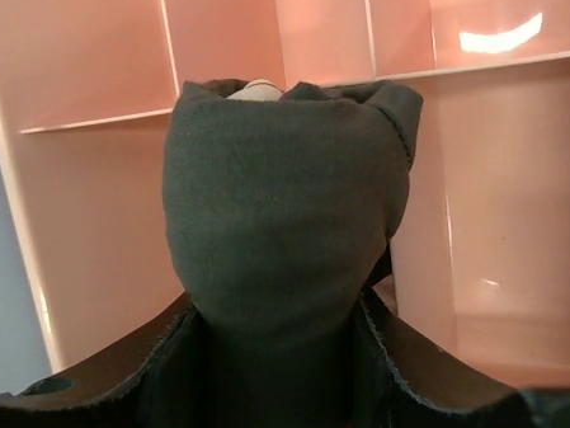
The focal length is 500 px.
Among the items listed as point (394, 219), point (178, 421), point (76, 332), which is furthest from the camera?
point (76, 332)

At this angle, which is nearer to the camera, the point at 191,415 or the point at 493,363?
the point at 191,415

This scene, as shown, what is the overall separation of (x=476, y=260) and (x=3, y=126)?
0.522 ft

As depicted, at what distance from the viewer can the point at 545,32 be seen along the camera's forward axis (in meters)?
0.15

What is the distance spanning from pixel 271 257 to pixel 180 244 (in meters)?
0.02

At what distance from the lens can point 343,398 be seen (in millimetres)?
115

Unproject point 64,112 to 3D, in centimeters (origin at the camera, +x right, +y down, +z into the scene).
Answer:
(-7.0, -3.2, 16.0)

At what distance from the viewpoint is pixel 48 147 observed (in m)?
0.16

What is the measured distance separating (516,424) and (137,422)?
1.98 inches

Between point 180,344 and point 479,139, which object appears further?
point 479,139

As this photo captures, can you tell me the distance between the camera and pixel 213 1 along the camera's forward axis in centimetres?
17.4

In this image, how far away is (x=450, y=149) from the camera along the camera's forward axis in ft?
0.55

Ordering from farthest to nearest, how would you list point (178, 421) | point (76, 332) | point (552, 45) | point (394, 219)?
point (76, 332) → point (552, 45) → point (394, 219) → point (178, 421)

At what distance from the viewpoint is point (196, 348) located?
0.10 meters

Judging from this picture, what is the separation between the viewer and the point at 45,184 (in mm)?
157

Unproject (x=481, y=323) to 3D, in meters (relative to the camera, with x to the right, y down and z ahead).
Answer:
(0.073, 0.040, 0.180)

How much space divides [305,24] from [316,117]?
102 mm

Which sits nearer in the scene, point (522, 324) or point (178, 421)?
point (178, 421)

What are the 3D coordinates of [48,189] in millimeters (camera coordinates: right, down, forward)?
(-74, -8, 158)

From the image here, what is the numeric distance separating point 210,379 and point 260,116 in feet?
0.19

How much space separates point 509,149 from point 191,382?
0.407ft

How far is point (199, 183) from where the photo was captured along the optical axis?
0.10 meters

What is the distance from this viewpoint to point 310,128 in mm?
96
